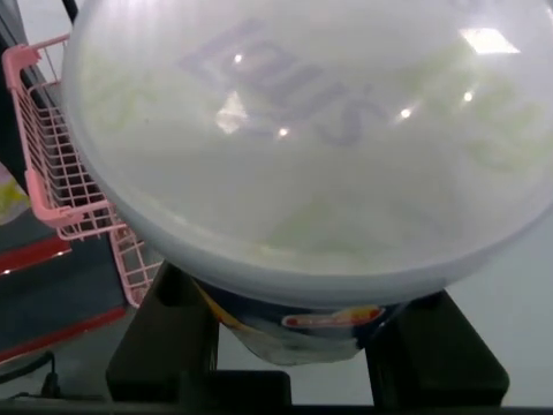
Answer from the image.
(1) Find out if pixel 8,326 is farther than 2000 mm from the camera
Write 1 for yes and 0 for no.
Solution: 0
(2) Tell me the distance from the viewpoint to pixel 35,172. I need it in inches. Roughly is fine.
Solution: 19 in.
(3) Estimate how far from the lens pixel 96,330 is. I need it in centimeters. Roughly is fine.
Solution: 106 cm.
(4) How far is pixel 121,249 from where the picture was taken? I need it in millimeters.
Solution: 1068 mm.
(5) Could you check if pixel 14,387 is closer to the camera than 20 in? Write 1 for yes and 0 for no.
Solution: 0
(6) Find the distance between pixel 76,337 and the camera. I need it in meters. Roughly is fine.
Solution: 1.04 m.
